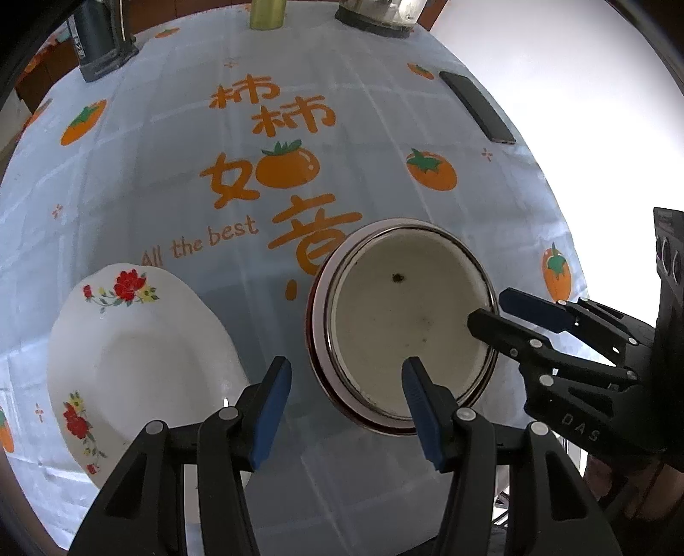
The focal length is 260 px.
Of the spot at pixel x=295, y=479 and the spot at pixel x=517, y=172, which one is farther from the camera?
the spot at pixel x=517, y=172
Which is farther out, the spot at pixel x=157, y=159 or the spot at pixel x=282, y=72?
the spot at pixel x=282, y=72
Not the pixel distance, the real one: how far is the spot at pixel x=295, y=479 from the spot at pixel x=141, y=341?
approx. 15.1 cm
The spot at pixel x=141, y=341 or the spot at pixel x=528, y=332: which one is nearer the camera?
the spot at pixel x=528, y=332
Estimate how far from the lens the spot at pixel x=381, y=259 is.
approx. 16.7 cm
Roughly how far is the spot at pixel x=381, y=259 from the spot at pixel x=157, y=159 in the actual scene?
approx. 23.0 cm
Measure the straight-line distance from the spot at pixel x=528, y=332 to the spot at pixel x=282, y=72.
approx. 36.0 cm
